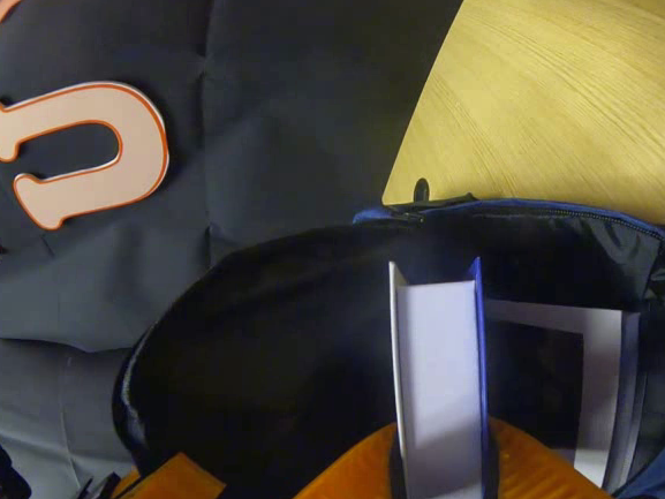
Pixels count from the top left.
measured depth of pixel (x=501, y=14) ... 0.301 m
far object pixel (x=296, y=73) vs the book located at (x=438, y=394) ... Pixel (x=296, y=73)
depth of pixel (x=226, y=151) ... 0.534 m
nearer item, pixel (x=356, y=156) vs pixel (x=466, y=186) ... Pixel (x=466, y=186)
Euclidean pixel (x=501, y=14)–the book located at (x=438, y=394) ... 0.428 m
